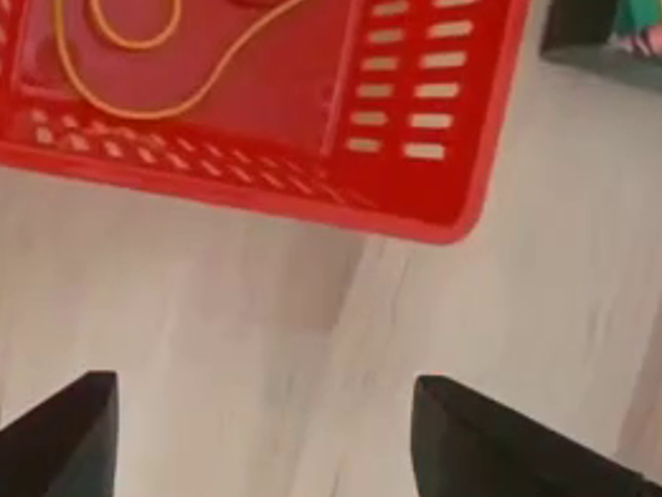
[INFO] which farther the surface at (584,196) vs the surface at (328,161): surface at (584,196)
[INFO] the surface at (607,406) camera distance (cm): 28.6
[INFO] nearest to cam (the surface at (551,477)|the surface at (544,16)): surface at (551,477)
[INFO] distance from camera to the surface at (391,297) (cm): 24.7
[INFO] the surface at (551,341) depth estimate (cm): 27.2
